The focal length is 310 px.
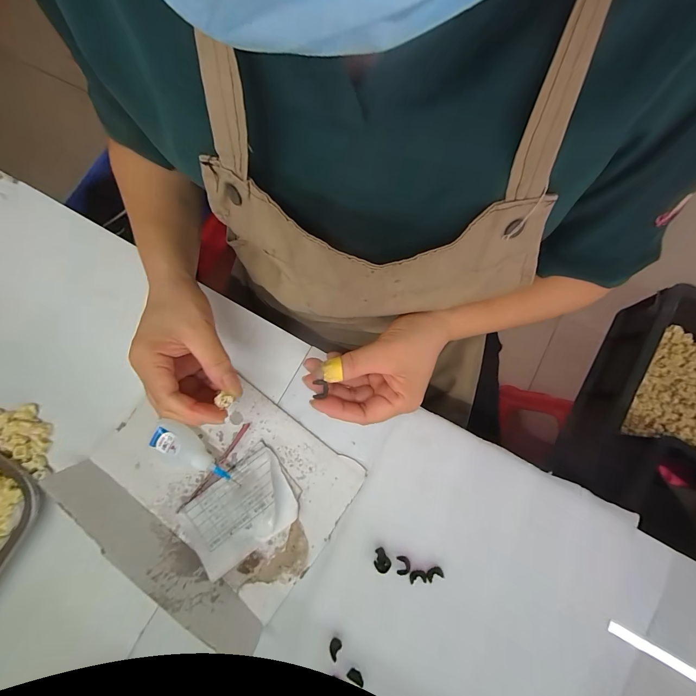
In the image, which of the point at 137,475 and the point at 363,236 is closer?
the point at 363,236

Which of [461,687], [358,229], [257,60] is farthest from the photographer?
[461,687]

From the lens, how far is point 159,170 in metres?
0.31

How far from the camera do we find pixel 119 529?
279 millimetres

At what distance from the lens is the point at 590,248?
23.9cm

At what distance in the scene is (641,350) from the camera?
0.51 m

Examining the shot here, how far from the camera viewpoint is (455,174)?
18.2 centimetres

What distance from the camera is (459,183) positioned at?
0.609 ft

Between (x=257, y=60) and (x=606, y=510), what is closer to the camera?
(x=257, y=60)

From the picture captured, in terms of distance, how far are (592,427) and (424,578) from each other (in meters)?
0.41

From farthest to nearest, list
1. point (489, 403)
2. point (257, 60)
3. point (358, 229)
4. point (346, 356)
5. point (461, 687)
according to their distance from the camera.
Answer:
point (489, 403) → point (461, 687) → point (346, 356) → point (358, 229) → point (257, 60)

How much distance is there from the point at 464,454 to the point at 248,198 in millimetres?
289

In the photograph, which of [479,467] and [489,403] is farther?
[489,403]

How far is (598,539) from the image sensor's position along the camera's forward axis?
29.3cm

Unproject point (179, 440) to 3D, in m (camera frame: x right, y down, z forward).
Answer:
(-0.160, 0.088, 0.298)

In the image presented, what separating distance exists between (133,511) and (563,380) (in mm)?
1138

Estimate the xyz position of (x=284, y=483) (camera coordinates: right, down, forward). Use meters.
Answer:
(-0.062, 0.132, 0.304)

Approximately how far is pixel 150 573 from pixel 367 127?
37.0cm

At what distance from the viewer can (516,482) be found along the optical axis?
11.88 inches

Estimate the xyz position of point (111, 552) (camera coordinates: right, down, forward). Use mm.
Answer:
(-196, 170, 259)

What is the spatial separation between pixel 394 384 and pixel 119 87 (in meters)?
0.26

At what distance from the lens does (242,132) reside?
170 mm

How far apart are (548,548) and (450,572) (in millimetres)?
94
